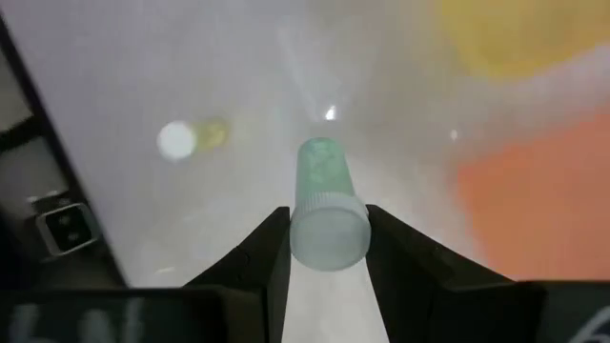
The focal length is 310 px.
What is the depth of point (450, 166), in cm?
24.9
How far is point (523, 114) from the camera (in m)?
0.23
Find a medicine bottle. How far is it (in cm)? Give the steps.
Location: (327, 204)
Opposite edges: (294, 204), (364, 204)
Span in pixels = 364 - 294 = 70 px
Actual span ≈ 2.2 cm
Depth = focal length * actual span / span in pixels = 310 * 2.2 / 70 = 9.7 cm
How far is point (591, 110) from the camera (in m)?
0.22
